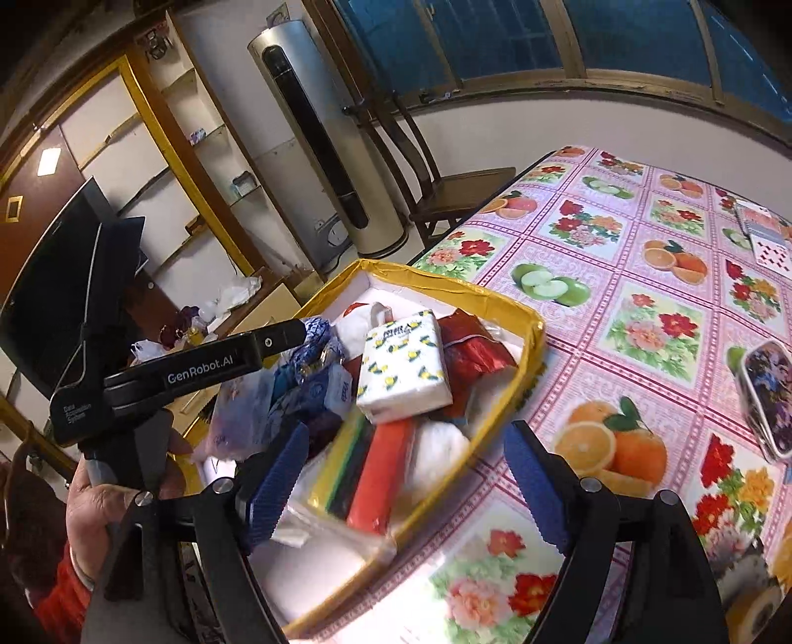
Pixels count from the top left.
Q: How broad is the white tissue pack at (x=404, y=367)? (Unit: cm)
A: Looks like 5.5 centimetres.
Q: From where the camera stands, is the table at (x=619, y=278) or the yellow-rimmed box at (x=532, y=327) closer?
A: The nearer one is the yellow-rimmed box.
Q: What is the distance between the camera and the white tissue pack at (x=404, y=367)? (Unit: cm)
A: It's 18.1 centimetres away.
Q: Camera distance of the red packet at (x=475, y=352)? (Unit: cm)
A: Roughly 20.7 centimetres.
